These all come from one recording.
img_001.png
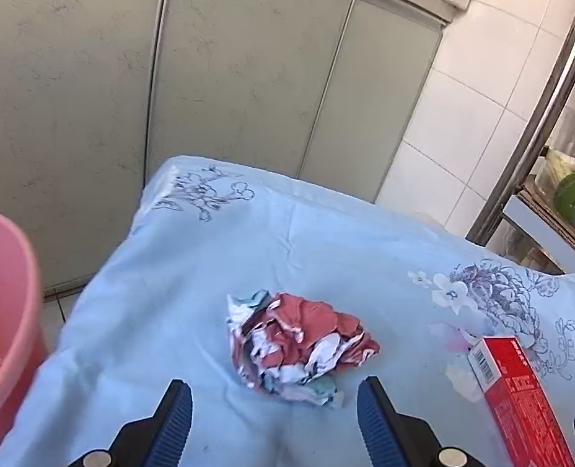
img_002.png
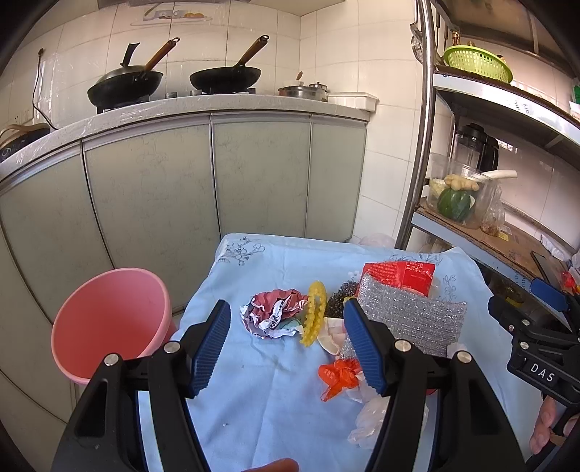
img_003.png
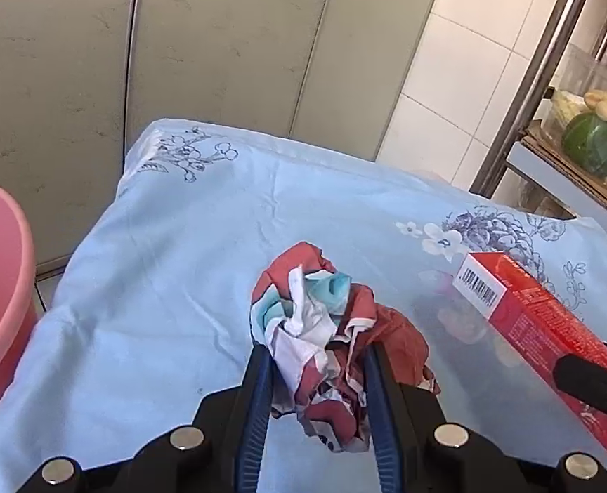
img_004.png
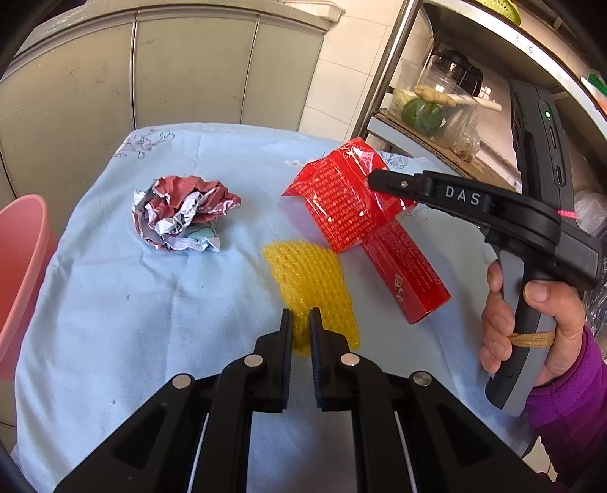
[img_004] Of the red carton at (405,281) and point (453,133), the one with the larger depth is point (453,133).
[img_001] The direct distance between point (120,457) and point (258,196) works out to 26.0 cm.
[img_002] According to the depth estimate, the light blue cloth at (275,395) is 18.4 cm from the camera.
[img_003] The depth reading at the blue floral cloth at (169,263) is 26.1 cm.
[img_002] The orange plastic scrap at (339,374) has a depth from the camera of 17.9 cm.
